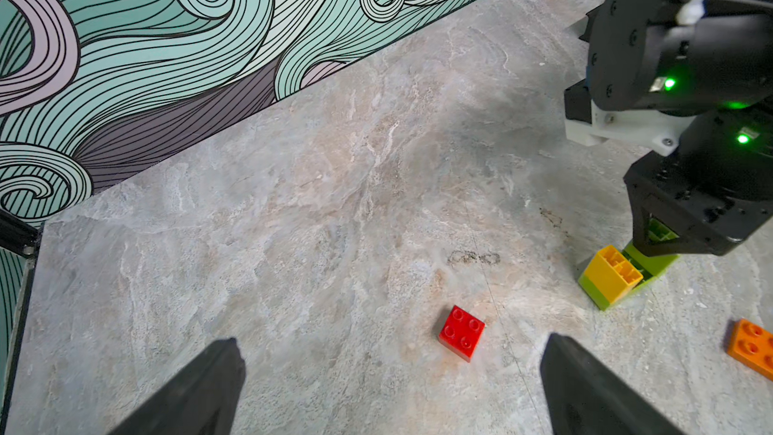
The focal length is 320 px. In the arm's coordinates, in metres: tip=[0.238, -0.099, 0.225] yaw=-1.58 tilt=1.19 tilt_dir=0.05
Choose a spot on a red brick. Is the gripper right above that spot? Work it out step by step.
Red brick: at (461, 332)
Spot straight below the gripper: (433, 423)
Gap right in the image ~ 0.032 m
Gap up in the image ~ 0.061 m
Image right, in the arm's axes = (cos(yaw), sin(yaw)) = (cos(-1.58), sin(-1.58)) = (-0.009, -1.000)
Image up, in the arm's axes = (-sin(yaw), cos(yaw)) = (1.000, -0.009)
Move = gap right * image right + gap up * image up = 0.032 * (-0.009, -1.000) + 0.061 * (1.000, -0.009) = (0.061, -0.033) m
Goal = tip + move = (0.238, -0.099) + (0.061, -0.033) = (0.299, -0.132) m
Length of the move = sqrt(0.061**2 + (-0.033)**2) = 0.069 m
Lined up (within 0.02 m)? 0.069 >= 0.02, so no
